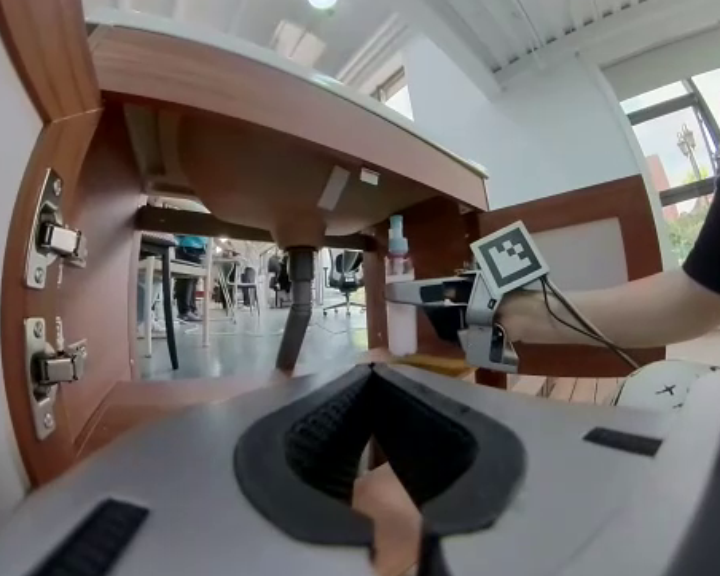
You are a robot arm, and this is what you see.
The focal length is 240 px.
Where in the image do you see a bottle, and how far from the camera (in mm)? Answer 'skip' if you can't see it.
(400, 312), 312 mm
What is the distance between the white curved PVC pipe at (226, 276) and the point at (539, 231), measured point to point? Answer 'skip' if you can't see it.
skip
Along the viewing direction, how far away is the drain pipe? Answer 'skip' if you can't see it.
372 mm
